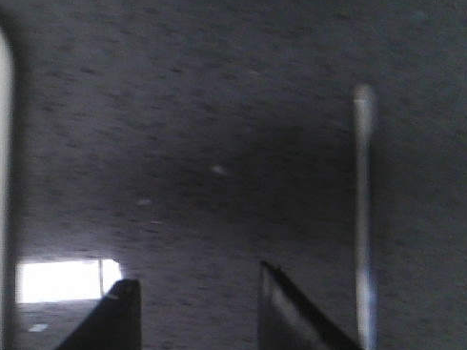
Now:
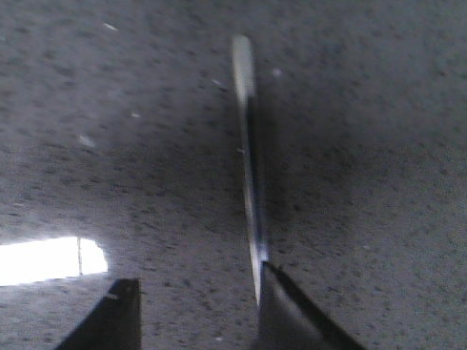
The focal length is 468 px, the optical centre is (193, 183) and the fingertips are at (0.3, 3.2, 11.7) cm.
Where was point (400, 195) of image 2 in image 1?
out of view
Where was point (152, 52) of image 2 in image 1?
[284, 95]
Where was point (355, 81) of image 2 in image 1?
[460, 130]
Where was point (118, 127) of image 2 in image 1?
[248, 159]
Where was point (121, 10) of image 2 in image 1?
[264, 57]
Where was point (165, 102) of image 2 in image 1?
[291, 139]
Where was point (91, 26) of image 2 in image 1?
[233, 69]
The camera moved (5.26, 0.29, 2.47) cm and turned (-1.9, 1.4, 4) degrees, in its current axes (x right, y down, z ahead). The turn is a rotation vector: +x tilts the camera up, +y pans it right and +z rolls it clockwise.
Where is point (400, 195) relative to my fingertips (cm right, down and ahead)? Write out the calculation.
In image 1: out of view, so can't triangulate
Depth ≈ 22.3 cm
Right of the camera = (x − centre x) × depth ÷ focal length = (400 − 193) × 22.3 ÷ 468 = 9.9 cm
Down from the camera = (y − centre y) × depth ÷ focal length = (195 − 183) × 22.3 ÷ 468 = 0.6 cm
From the fingertips = (right, down, depth) − fingertips = (9.9, 0.6, 22.3) − (0.3, 3.2, 11.7) = (9.6, -2.6, 10.6) cm
Would closing now pinch that exact spot? no
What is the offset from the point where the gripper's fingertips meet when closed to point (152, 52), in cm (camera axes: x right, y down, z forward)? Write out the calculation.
In image 1: (284, 95)
Lens distortion: small
With the camera's turn undone = (284, 95) rotated by (1.9, -1.4, -4) degrees = (266, 73)
Parallax in x = 266 − 152 = 114 px
Pixels from centre = 266 − 193 = 73 px
Depth = (focal length × move right − pixels from centre × move ahead) ÷ parallax = (468 × 5.26 − 73 × 2.47) ÷ 114 = (2461.68 − 180.31) ÷ 114 = 2281.37 ÷ 114 = 20.0 cm
Right of the camera = (x − centre x) × depth ÷ focal length = (152 − 193) × 20.0 ÷ 468 = -1.8 cm
Down from the camera = (y − centre y) × depth ÷ focal length = (52 − 183) × 20.0 ÷ 468 = -5.6 cm
From the fingertips = (right, down, depth) − fingertips = (-1.8, -5.6, 20.0) − (0.3, 3.2, 11.7) = (-2.1, -8.8, 8.3) cm
Would closing now pinch that exact spot? no
